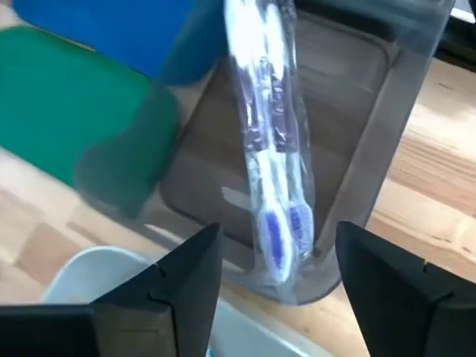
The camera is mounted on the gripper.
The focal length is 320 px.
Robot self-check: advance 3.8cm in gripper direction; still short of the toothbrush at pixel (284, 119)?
Yes
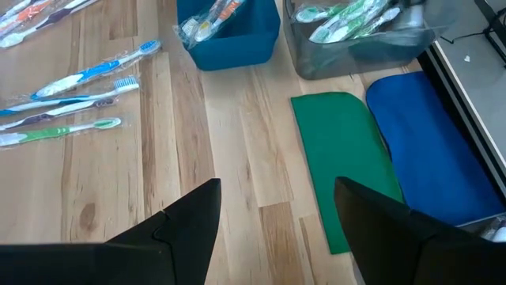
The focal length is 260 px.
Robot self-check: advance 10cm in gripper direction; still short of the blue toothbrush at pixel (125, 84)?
Yes
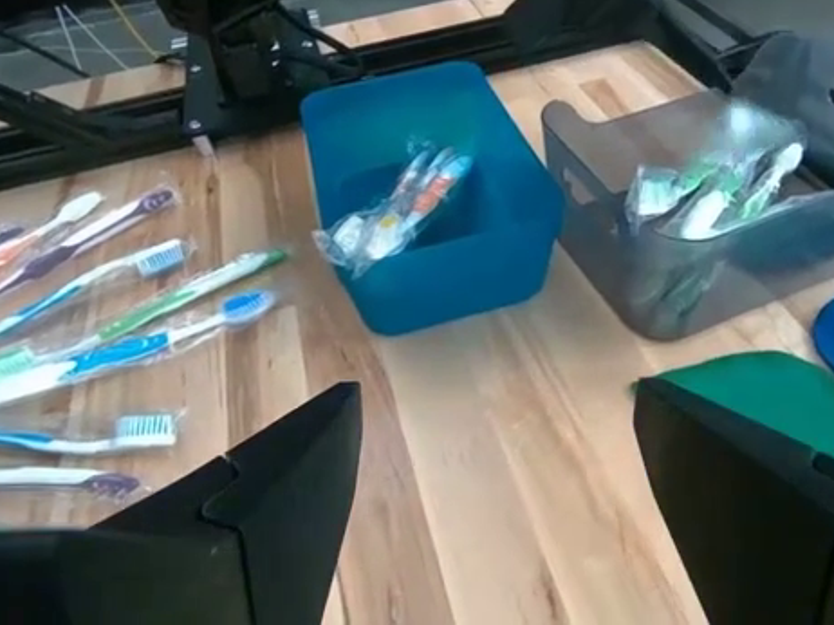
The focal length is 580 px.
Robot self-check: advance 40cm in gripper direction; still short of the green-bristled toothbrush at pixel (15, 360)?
No
